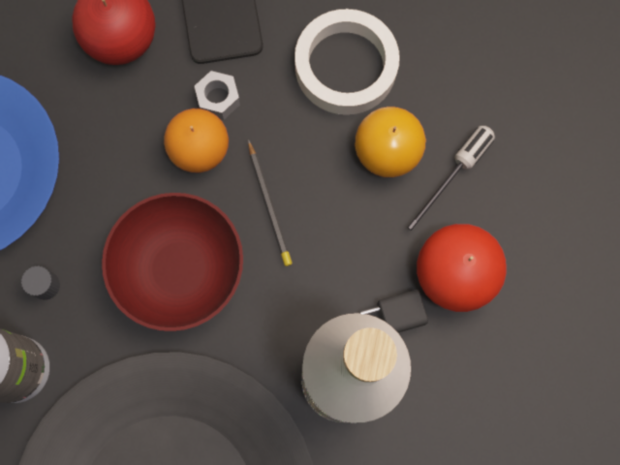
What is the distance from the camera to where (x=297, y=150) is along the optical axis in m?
0.813

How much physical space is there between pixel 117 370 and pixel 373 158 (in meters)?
0.302

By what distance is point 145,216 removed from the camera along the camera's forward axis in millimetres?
772

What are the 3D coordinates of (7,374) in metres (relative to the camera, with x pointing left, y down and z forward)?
(0.240, 0.112, 0.657)

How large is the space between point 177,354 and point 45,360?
12.1cm

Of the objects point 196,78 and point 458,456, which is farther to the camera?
point 196,78

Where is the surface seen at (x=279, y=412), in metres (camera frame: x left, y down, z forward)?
(0.027, 0.161, 0.741)

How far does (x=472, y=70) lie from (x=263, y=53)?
0.693 ft

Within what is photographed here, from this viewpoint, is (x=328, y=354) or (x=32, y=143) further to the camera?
(x=32, y=143)

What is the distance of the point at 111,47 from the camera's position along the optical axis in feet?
2.547

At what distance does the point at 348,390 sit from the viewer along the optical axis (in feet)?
1.766

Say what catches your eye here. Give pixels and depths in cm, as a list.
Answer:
- pencil [269, 206]: 79.3 cm
- screwdriver [464, 161]: 79.4 cm

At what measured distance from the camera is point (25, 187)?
79.3cm

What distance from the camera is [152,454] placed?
74.4cm

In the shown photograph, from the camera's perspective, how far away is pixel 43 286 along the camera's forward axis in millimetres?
751

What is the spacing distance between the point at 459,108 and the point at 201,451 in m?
0.412

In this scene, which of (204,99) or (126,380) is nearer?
(126,380)

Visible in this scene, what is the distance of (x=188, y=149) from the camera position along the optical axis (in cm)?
75.8
